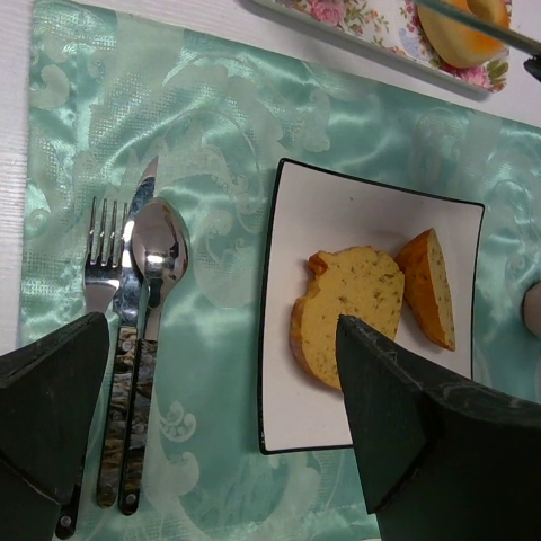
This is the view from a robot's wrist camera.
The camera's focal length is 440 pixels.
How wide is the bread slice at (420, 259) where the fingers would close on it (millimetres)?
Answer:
37 millimetres
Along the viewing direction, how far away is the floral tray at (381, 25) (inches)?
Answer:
15.5 inches
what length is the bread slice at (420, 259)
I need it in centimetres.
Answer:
9.0 centimetres
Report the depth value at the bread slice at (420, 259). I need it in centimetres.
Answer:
34.4 centimetres
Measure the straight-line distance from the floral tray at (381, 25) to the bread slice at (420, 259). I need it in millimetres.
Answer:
219 millimetres
